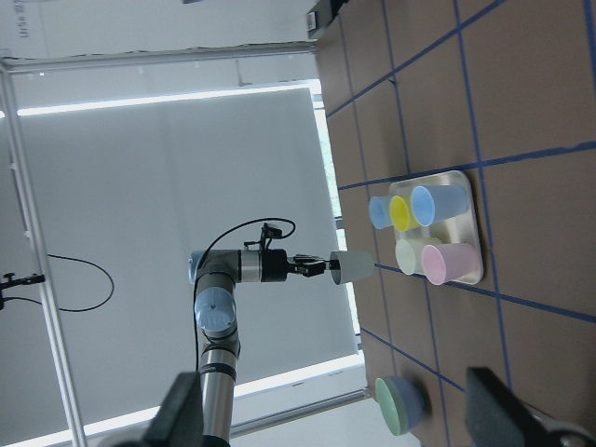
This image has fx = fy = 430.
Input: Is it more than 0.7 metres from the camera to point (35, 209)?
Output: yes
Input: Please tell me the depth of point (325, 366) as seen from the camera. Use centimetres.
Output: about 230.8 centimetres
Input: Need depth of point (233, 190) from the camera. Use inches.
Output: about 87.7 inches
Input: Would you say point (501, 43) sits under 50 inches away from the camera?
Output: yes
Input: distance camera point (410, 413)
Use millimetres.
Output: about 1091 millimetres
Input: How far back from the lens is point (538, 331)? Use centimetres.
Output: about 69.9 centimetres
